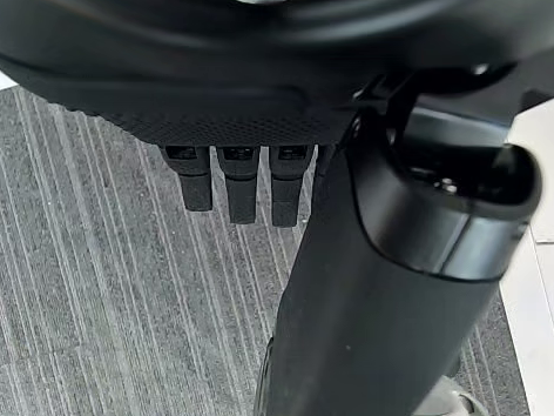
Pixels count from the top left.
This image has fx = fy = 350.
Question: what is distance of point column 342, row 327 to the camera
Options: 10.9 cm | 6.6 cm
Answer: 6.6 cm

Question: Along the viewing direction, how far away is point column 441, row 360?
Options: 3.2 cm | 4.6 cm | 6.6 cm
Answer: 6.6 cm

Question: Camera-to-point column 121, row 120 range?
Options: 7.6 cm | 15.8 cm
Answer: 7.6 cm

